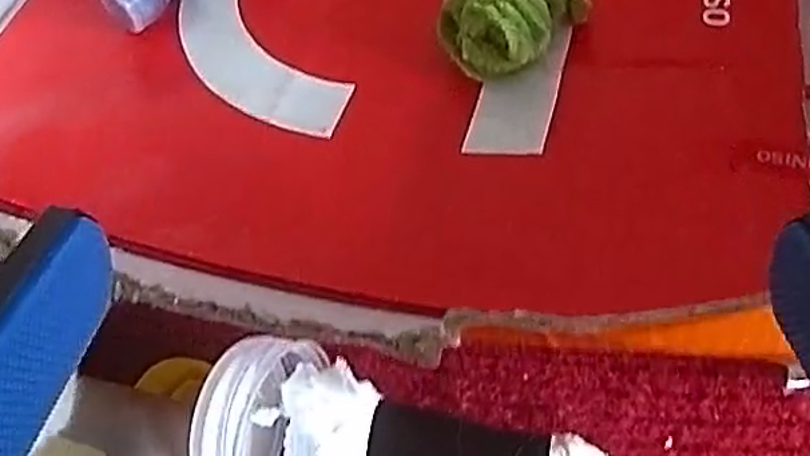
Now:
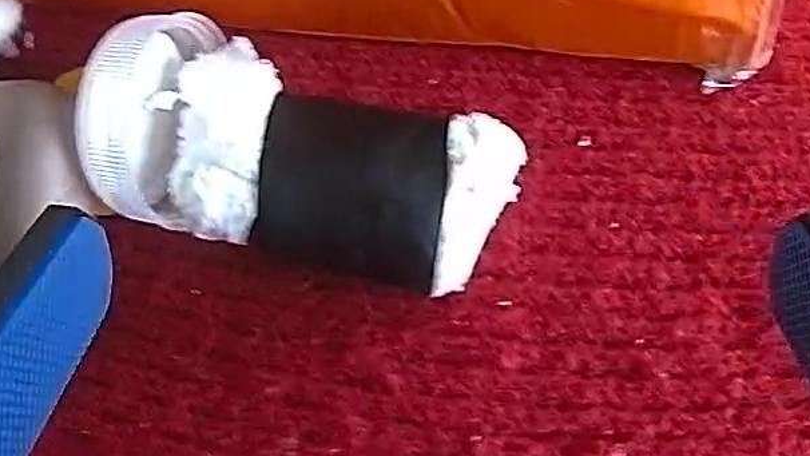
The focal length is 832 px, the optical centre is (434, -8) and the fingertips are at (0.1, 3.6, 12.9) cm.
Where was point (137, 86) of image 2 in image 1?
[240, 409]
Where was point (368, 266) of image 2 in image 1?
out of view
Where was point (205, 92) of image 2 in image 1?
[308, 418]
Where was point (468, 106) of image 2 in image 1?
[560, 411]
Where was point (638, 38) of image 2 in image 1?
[724, 350]
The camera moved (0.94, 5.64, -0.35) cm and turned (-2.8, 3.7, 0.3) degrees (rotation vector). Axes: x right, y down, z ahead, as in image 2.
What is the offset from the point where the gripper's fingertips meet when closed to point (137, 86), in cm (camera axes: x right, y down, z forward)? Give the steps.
In image 1: (240, 409)
Lens distortion: too large to triangulate
Estimated depth ≈ 14.8 cm
Right of the camera ≈ -5.6 cm
Down from the camera ≈ 1.8 cm
Offset = (right, down, depth) - fingertips = (-5.6, 1.8, 14.8) - (0.1, 3.6, 12.9) = (-5.7, -1.8, 1.9) cm
If I closed now, would that point be between the fingertips? no
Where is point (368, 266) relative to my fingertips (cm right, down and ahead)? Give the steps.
In image 1: out of view, so can't triangulate
Estimated depth ≈ 13.8 cm
Right of the camera ≈ -1.1 cm
Down from the camera ≈ 4.7 cm
Offset = (right, down, depth) - fingertips = (-1.1, 4.7, 13.8) - (0.1, 3.6, 12.9) = (-1.2, 1.1, 0.9) cm
If I closed now, would that point be between the fingertips? maybe
